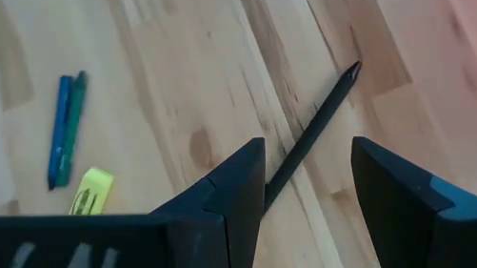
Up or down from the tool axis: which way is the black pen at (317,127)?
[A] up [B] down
B
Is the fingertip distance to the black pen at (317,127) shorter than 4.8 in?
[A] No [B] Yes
B
